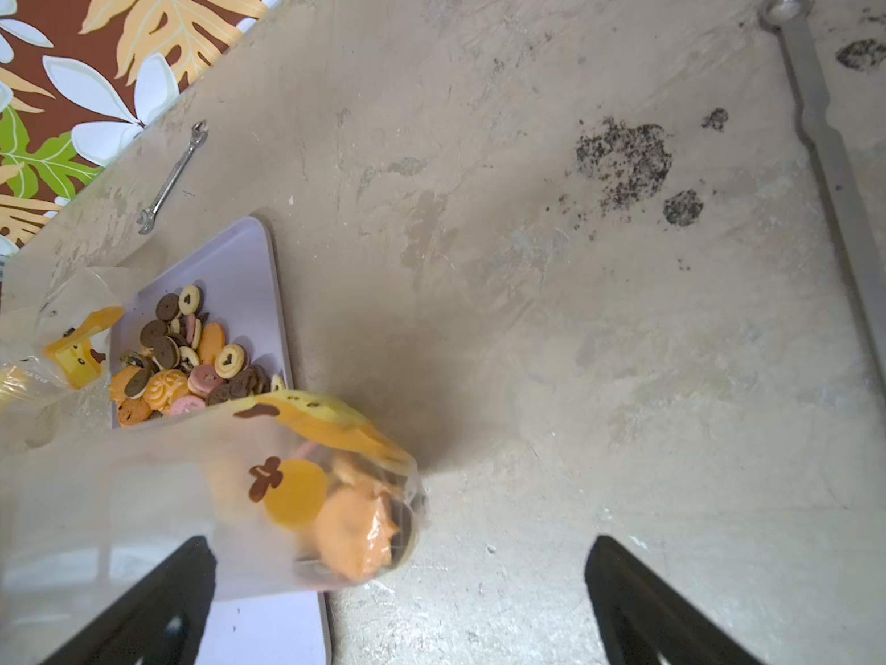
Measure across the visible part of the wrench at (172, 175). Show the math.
Real size ≈ 15.4 cm
Edges: (139, 233), (205, 121)
Size in the image = sqrt((205 - 139)^2 + (233 - 121)^2) = 130 px
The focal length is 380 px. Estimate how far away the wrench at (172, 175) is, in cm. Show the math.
Depth = focal length * real size / size in the image = 380 * 15.4 / 130 = 45.0 cm
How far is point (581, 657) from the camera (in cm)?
21.0
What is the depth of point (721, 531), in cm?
19.0
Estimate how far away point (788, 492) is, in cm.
18.0
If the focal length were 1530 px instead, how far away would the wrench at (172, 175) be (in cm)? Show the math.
Depth = focal length * real size / size in the image = 1530 * 15.4 / 130 = 181.2 cm
